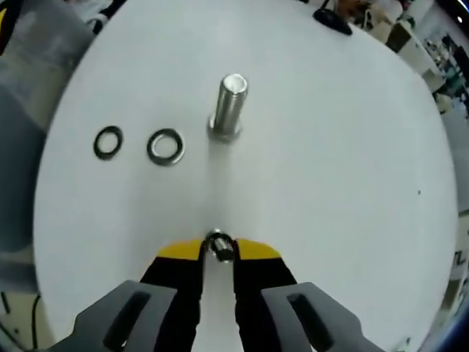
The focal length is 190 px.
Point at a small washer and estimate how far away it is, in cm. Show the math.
Location: (169, 133)
Opposite edges: (147, 147), (184, 147)
Apparent size = 184 - 147 = 37 px
True size: about 3.4 cm
Depth = focal length * true size / apparent size = 190 * 3.4 / 37 = 17.5 cm
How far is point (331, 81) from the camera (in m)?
0.209
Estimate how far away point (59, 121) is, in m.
0.167
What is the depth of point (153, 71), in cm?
19.1
